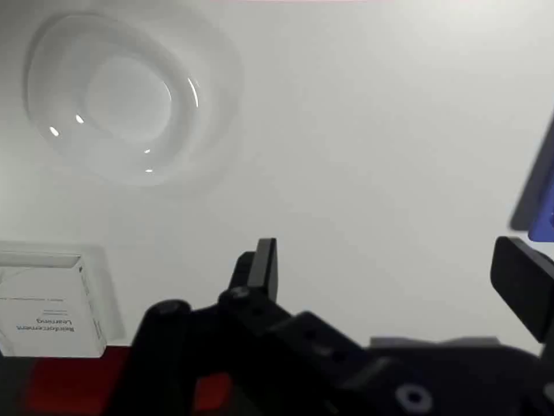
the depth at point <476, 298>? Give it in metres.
0.743 metres
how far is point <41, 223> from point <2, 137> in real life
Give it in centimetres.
15.2 centimetres
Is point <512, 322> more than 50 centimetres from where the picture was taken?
Yes
